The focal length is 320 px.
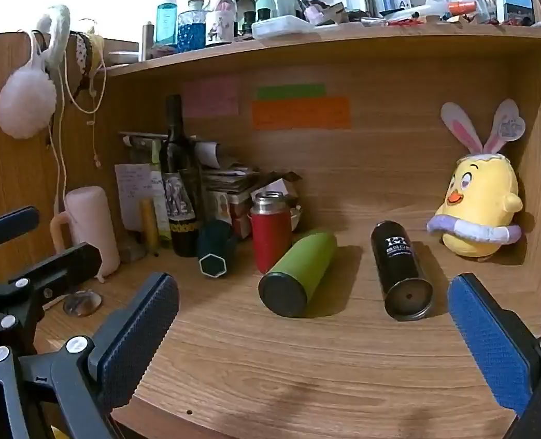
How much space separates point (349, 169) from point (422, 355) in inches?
16.53

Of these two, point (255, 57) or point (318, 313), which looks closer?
point (318, 313)

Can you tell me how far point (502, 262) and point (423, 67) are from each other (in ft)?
1.280

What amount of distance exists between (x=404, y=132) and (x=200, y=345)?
20.17 inches

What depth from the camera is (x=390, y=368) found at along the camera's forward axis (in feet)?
0.964

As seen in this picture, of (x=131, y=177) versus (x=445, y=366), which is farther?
(x=131, y=177)

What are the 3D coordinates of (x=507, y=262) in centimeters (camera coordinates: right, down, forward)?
(39.9, 8.6, 43.3)

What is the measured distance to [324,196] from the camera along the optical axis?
67.2 centimetres

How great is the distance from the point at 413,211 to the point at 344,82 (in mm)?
299

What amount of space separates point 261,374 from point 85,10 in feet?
3.715

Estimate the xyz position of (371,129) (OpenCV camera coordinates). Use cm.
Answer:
(19.6, -17.5, 58.7)

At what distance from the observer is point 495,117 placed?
448 millimetres

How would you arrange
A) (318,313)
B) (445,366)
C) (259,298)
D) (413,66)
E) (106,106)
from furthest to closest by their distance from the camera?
(106,106) → (413,66) → (259,298) → (318,313) → (445,366)

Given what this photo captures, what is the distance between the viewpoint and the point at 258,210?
486mm

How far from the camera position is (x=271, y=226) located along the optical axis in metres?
0.481

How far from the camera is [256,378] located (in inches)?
12.09

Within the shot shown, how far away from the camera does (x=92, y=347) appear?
74 mm

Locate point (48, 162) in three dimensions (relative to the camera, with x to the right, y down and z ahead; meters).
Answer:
(-0.408, -0.088, 0.472)

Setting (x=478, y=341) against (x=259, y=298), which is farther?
(x=259, y=298)

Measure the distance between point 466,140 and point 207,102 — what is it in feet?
1.842

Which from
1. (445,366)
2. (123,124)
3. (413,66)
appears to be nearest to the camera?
(445,366)

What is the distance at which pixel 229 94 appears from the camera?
66.8cm

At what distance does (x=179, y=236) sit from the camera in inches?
23.10
